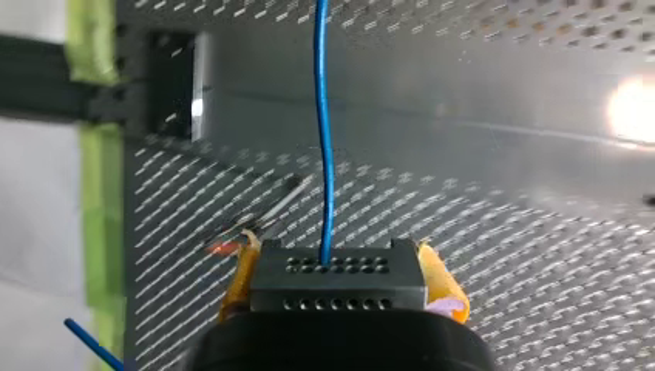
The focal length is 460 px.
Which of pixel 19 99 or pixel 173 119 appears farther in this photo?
pixel 19 99

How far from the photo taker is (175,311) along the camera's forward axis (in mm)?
523

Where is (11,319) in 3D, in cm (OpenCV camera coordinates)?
(-40.2, 15.3, 58.9)

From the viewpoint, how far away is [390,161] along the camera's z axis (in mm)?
426

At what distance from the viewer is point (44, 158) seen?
50.9 cm

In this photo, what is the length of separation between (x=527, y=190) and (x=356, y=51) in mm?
192

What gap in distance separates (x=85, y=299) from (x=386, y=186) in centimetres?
38.0

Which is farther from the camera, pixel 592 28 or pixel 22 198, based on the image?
pixel 22 198

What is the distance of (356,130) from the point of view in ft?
1.394

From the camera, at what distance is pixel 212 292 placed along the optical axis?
0.506 metres

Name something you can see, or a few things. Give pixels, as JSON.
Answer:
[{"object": "black connector", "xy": [337, 277]}]

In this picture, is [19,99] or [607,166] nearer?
[607,166]

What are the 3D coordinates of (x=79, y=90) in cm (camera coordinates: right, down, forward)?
(-25.6, -11.1, 47.8)

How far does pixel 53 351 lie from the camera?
23.10 inches

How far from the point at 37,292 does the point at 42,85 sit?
0.817 ft

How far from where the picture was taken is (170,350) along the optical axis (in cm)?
53.9

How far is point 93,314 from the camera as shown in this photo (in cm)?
55.0

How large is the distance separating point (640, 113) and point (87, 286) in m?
0.580
